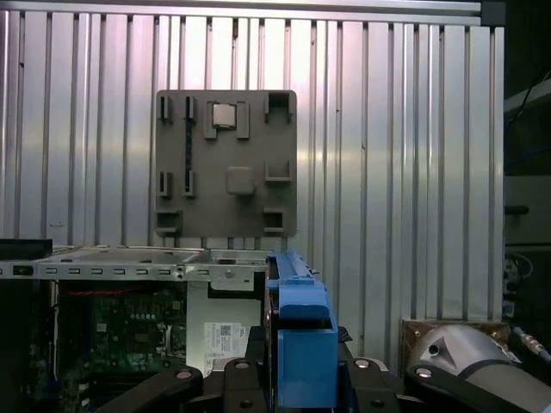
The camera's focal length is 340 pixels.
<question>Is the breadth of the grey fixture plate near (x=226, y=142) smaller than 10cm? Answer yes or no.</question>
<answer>No.</answer>
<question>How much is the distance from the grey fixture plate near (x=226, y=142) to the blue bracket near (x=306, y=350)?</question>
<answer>Roughly 42.4cm.</answer>
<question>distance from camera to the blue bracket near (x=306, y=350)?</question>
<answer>The depth is 11.6cm.</answer>
